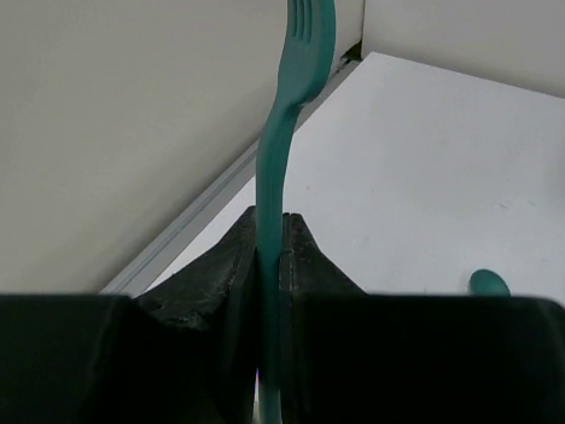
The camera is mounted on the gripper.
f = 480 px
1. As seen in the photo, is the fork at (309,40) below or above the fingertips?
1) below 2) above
2)
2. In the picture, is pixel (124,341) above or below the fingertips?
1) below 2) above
1)
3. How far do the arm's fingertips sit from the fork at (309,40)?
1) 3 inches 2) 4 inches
1)
